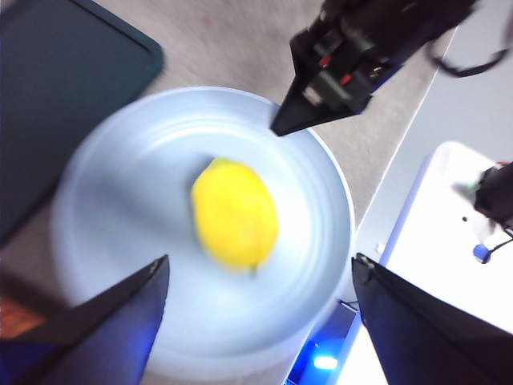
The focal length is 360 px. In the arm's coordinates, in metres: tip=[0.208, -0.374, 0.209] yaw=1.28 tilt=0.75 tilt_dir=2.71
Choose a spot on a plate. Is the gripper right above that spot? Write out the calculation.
Plate: pixel (121, 201)
Going straight down, the gripper lands at: (236, 306)
Error right in the image ~ -0.093 m
Error up in the image ~ 0.079 m
Image right, in the arm's axes = (cos(yaw), sin(yaw)) = (cos(1.28), sin(1.28)) = (0.287, 0.958)
Image up, in the arm's axes = (-sin(yaw), cos(yaw)) = (-0.958, 0.287)
Move = error right * image right + error up * image up = -0.093 * (0.287, 0.958) + 0.079 * (-0.958, 0.287) = (-0.102, -0.066) m
New position = tip + move = (0.208, -0.374) + (-0.102, -0.066) = (0.106, -0.440) m
Length of the move = sqrt((-0.102)**2 + (-0.066)**2) = 0.121 m
Lined up (within 0.02 m)? 0.121 >= 0.02, so no
